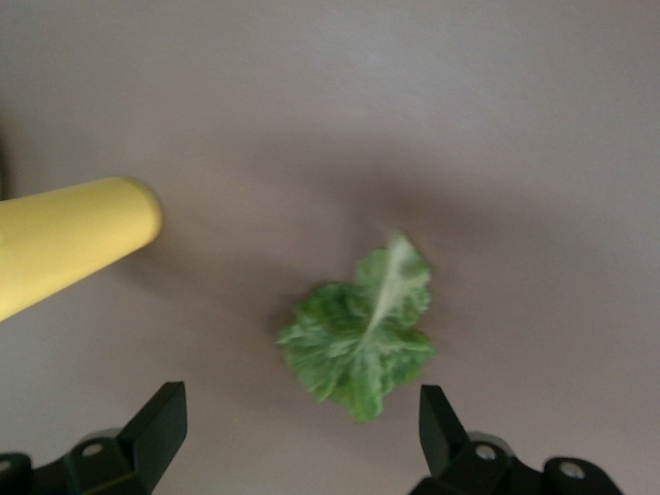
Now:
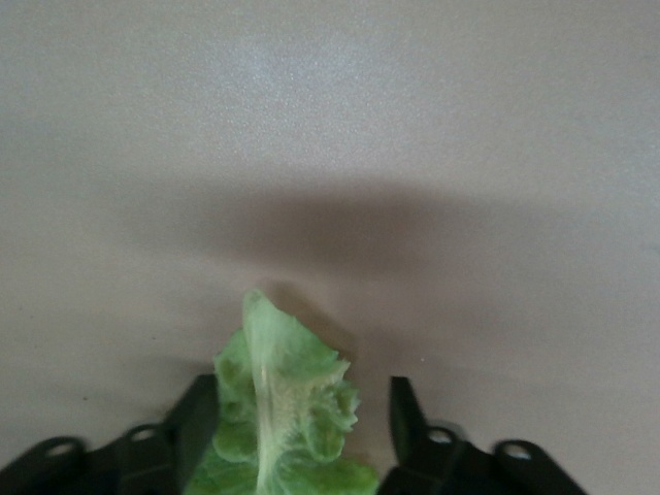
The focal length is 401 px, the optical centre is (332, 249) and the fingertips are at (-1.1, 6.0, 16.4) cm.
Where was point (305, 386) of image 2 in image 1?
[406, 284]
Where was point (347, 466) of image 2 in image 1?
[414, 333]
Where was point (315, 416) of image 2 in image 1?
[405, 300]
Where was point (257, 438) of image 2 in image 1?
[372, 306]
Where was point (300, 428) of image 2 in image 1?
[397, 305]
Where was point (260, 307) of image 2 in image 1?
[399, 239]
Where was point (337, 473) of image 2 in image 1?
[408, 335]
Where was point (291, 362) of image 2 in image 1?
[403, 269]
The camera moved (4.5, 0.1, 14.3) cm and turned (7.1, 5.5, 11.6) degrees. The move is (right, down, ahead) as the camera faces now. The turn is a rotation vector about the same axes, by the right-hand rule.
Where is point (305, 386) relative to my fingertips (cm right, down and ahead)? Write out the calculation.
Same point in image 1: (406, 284)
Lens distortion: small
Corrected for the turn = (406, 284) rotated by (-7.1, -5.5, -11.6) degrees = (378, 322)
Disparity in x = 378 − 305 = 73 px
Pixels from centre = 378 − 332 = 46 px
Depth = (focal length × move right − pixels from centre × move ahead) ÷ disparity = (401 × 4.5 − 46 × 14.3) ÷ 73 = (1804.5 − 657.8) ÷ 73 = 1146.7 ÷ 73 = 15.7 cm
Right of the camera = (x − centre x) × depth ÷ focal length = (305 − 332) × 15.7 ÷ 401 = -1.1 cm
Down from the camera = (y − centre y) × depth ÷ focal length = (386 − 249) × 15.7 ÷ 401 = 5.4 cm
Offset = (right, down, depth) − fingertips = (-1.1, 5.4, 15.7) − (-1.1, 6.0, 16.4) = (0.0, -0.6, -0.7) cm
Between the fingers? yes
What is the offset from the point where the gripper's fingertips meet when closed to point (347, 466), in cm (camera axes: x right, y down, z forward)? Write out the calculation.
Same point in image 1: (414, 333)
Lens distortion: small
Corrected for the turn = (414, 333) rotated by (-7.1, -5.5, -11.6) degrees = (397, 369)
Disparity in y = 369 − 466 = -97 px
Pixels from centre = 369 − 249 = 120 px
Depth = (focal length × move down − pixels from centre × move ahead) ÷ disparity = (401 × 0.1 − 120 × 14.3) ÷ (-97) = (40.1 − 1716) ÷ (-97) = -1675.9 ÷ (-97) = 17.3 cm
Right of the camera = (x − centre x) × depth ÷ focal length = (347 − 332) × 17.3 ÷ 401 = 0.6 cm
Down from the camera = (y − centre y) × depth ÷ focal length = (466 − 249) × 17.3 ÷ 401 = 9.4 cm
Offset = (right, down, depth) − fingertips = (0.6, 9.4, 17.3) − (-1.1, 6.0, 16.4) = (1.7, 3.4, 0.9) cm
Between the fingers? no
